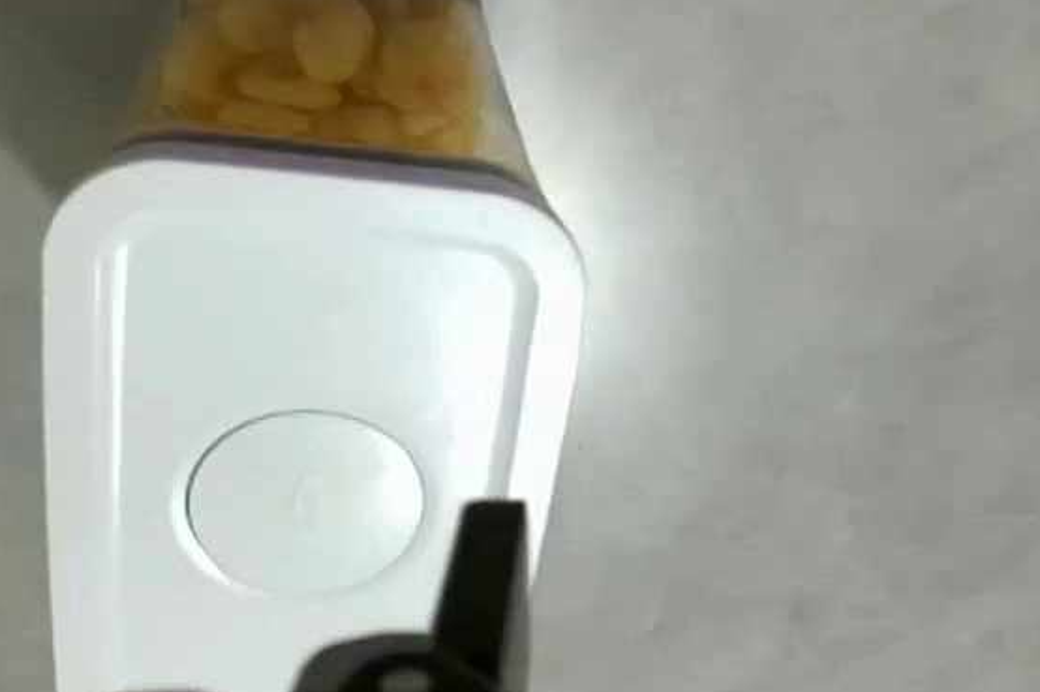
The true width of the round button @ (306, 503) is 49 mm.
From where the picture was taken, the round button @ (306, 503) is about 295 mm away.
